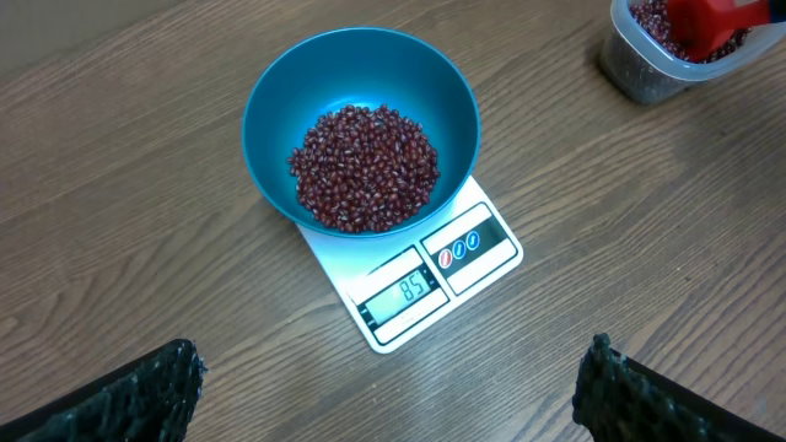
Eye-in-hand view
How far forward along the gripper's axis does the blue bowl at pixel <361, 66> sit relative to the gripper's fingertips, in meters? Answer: 0.287
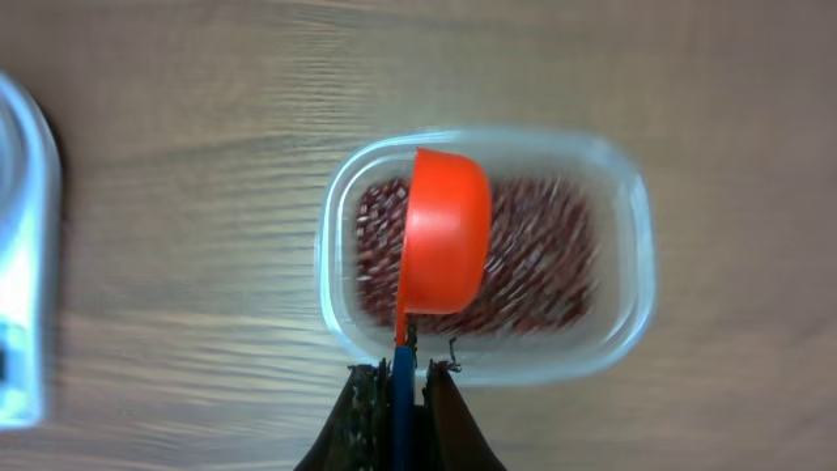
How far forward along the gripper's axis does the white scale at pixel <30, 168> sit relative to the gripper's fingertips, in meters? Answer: 0.174
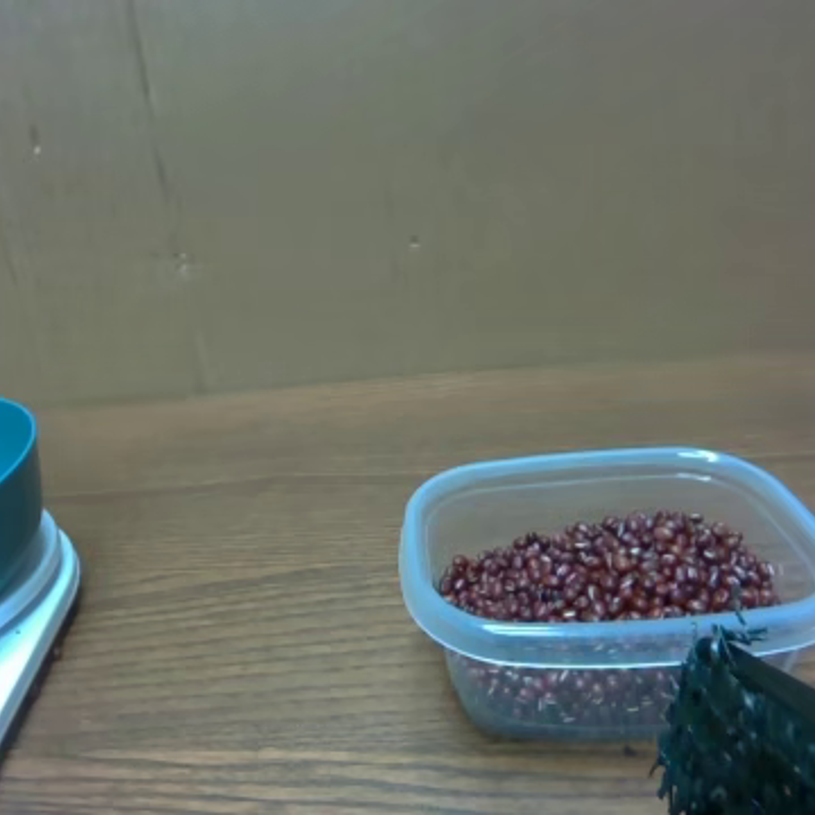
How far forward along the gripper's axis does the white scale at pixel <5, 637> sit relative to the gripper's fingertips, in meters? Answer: 0.201
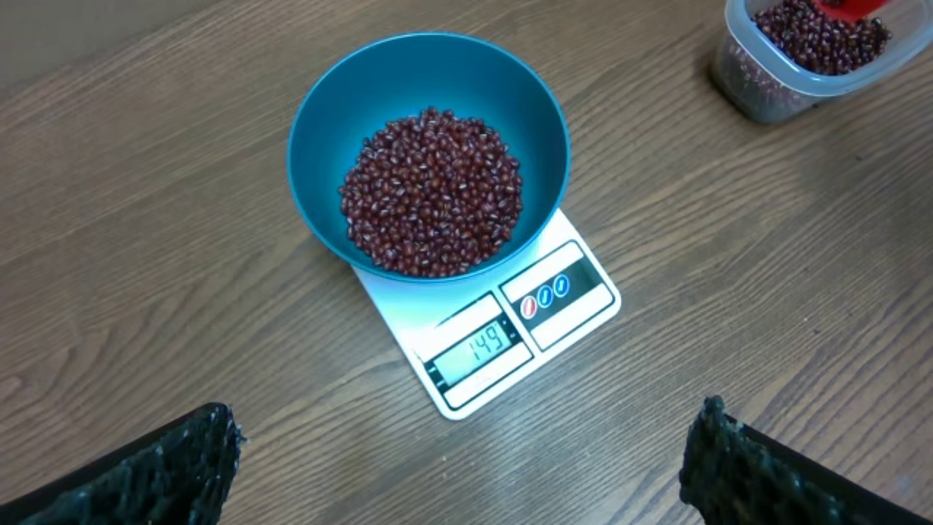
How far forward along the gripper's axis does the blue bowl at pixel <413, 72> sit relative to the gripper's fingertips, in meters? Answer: 0.282
